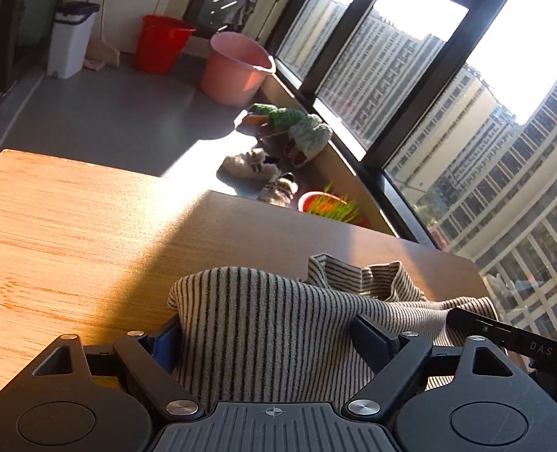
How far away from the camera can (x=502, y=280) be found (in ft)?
2.80

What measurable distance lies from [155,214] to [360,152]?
4.263 feet

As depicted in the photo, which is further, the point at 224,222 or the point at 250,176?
the point at 250,176

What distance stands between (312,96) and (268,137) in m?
0.41

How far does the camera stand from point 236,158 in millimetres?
1188

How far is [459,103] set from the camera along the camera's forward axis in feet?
3.24

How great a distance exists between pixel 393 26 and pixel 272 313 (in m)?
1.59

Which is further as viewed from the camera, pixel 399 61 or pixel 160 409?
pixel 399 61

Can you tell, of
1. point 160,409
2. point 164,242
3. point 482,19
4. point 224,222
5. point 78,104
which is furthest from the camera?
point 78,104

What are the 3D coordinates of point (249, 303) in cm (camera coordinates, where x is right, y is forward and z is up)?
(-1.2, 12.0, -3.1)

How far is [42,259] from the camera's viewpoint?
0.453ft

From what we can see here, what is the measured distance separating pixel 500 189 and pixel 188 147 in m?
1.22

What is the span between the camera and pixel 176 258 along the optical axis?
18.8 cm

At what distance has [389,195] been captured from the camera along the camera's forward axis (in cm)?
120.5

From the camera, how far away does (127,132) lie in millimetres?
1114

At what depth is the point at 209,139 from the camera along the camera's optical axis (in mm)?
1349

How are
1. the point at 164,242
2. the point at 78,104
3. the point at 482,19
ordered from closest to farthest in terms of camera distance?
1. the point at 164,242
2. the point at 482,19
3. the point at 78,104

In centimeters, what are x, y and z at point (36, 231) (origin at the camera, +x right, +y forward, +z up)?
(-14.8, 14.6, -0.1)

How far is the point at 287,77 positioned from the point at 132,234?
6.183 feet

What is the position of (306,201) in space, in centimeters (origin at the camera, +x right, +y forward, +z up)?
(10.1, 112.3, 9.0)

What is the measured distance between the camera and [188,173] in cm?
111.6

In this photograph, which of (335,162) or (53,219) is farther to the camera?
(335,162)

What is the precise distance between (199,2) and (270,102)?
34.73 inches
